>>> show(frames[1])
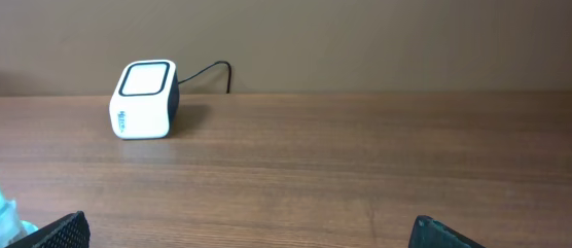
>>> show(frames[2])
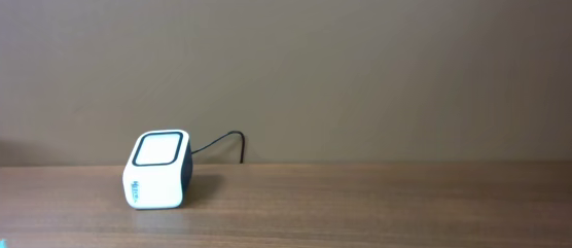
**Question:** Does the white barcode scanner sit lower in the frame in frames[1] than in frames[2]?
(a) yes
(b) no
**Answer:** (b)

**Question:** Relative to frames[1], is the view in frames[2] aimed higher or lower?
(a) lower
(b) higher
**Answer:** (b)

